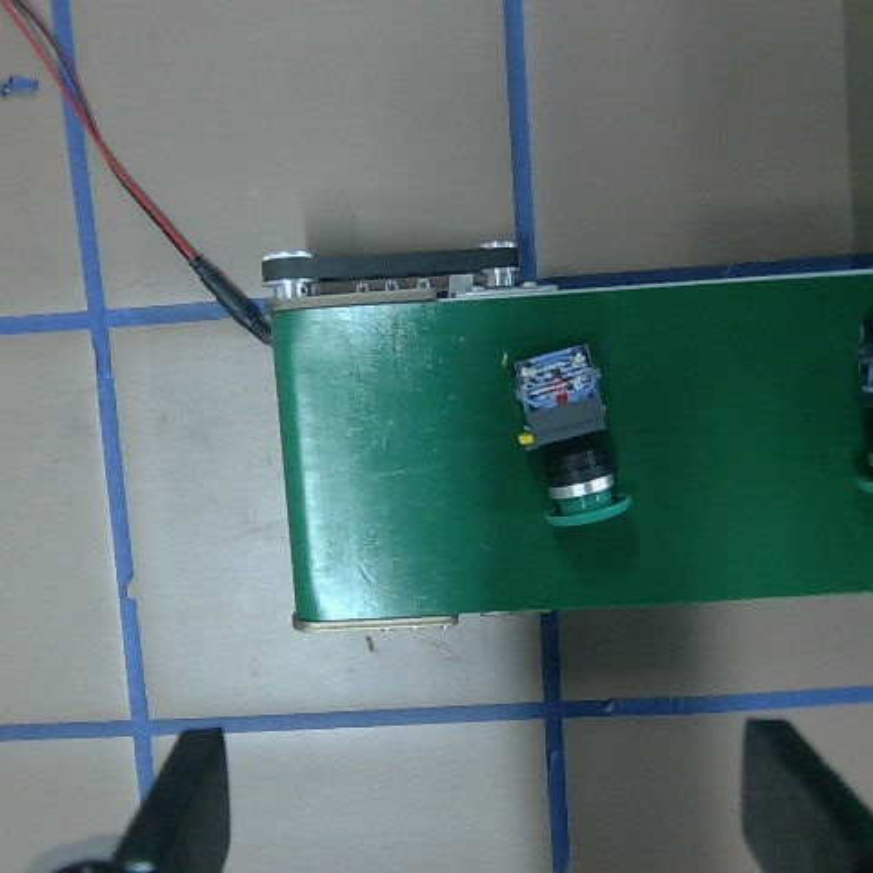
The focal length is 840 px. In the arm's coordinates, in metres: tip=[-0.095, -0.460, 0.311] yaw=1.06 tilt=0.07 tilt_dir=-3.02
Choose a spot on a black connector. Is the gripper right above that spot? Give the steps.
Black connector: pixel (231, 299)
Going straight down, the gripper lands at: (464, 532)
Gap right in the image ≈ -0.124 m
Gap up in the image ≈ 0.121 m
Image right, in the arm's axes = (cos(yaw), sin(yaw)) = (cos(1.06), sin(1.06)) = (0.489, 0.872)
Image up, in the arm's axes = (-sin(yaw), cos(yaw)) = (-0.872, 0.489)
Move = gap right × image right + gap up × image up = -0.124 × (0.489, 0.872) + 0.121 × (-0.872, 0.489) = (-0.166, -0.049) m
New position = tip + move = (-0.095, -0.460) + (-0.166, -0.049) = (-0.261, -0.509) m
Distance to move = √((-0.166)² + (-0.049)²) = 0.173 m
Lined up (within 0.02 m)? 0.173 ≥ 0.02, so no
